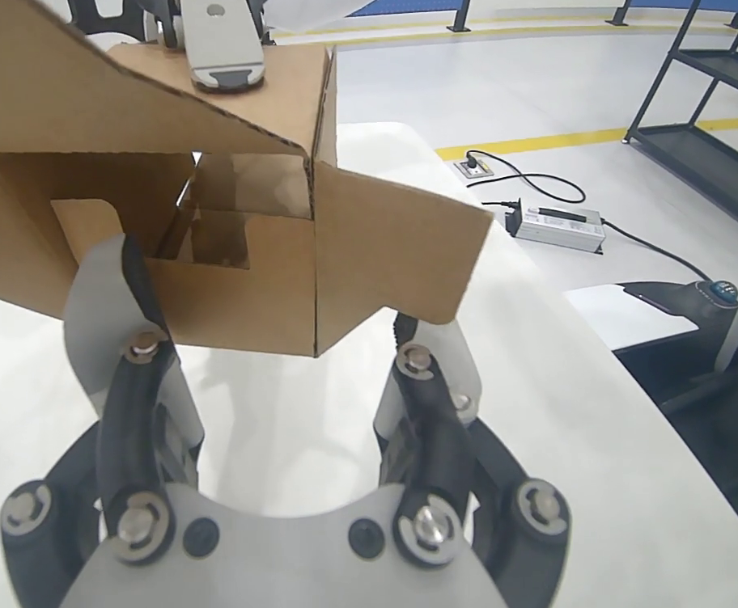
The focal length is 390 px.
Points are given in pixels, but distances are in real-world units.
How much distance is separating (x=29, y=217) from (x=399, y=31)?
3316 millimetres

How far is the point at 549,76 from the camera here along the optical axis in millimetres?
2364

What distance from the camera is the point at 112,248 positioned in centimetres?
9.2

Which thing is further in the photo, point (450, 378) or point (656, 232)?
point (656, 232)

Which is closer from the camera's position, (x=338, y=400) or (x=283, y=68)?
(x=283, y=68)

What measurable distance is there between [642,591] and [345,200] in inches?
10.57

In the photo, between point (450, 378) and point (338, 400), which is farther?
point (338, 400)

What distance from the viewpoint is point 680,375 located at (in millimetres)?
677

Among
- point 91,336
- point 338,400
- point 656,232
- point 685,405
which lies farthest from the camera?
point 656,232

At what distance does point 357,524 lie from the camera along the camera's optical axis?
6.5cm

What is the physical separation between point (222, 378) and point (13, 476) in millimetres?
136

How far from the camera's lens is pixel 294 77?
106mm

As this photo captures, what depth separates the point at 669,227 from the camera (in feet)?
4.94

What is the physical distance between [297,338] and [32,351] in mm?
253

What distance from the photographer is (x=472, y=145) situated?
69.82 inches

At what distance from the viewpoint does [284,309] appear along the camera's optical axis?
0.384 feet

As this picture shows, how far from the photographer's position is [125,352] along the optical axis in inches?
3.13

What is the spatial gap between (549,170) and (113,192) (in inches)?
72.61

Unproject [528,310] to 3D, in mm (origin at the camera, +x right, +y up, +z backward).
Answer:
(130, -5, -352)

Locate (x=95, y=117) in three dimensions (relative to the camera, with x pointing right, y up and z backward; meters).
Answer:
(-0.045, 0.031, -0.054)

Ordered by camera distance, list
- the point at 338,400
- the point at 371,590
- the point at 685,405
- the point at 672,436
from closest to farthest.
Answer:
the point at 371,590 → the point at 338,400 → the point at 672,436 → the point at 685,405

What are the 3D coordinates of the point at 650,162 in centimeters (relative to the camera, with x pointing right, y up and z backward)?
(120.2, 61.0, -180.1)

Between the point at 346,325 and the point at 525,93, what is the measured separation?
2.52m
